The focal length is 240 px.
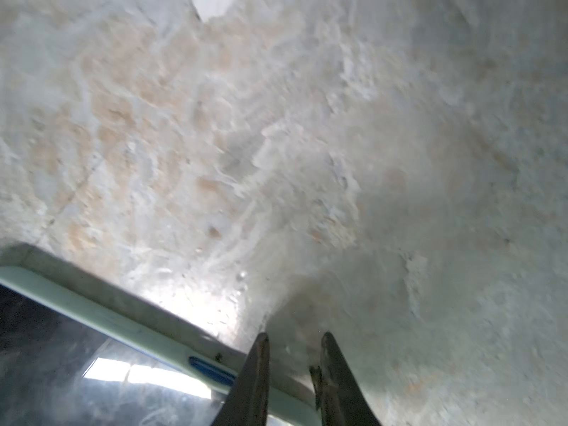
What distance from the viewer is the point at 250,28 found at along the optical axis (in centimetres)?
8.4

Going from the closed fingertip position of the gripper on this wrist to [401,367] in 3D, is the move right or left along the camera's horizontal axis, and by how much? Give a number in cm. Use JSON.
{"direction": "right", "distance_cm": 4.4}

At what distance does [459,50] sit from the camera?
0.259 feet

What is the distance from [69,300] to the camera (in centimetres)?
9.7

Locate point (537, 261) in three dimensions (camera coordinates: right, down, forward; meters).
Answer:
(0.095, 0.017, 0.085)

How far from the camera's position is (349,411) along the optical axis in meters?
0.065

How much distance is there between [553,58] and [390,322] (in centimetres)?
10.4

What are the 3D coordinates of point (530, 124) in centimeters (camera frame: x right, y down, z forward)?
(8.6, -2.9, 8.0)

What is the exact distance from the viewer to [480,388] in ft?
0.306

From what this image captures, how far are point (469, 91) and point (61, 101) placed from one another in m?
0.148

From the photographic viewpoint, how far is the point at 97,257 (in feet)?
0.325

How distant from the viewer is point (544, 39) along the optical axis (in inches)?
3.00

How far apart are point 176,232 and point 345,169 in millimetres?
69

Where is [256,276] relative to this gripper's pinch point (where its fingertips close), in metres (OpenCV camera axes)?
(-0.013, -0.026, 0.000)

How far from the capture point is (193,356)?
9.8cm

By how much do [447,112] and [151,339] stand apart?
0.449 ft

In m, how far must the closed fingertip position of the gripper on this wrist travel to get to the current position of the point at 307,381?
0.017

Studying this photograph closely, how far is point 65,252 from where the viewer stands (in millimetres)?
100

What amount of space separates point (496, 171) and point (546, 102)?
0.027 m

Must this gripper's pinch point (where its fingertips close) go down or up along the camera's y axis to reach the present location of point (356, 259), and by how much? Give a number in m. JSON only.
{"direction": "up", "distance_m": 0.032}

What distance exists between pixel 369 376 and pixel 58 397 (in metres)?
0.125

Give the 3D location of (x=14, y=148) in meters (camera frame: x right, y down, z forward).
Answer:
(-0.103, -0.023, 0.096)
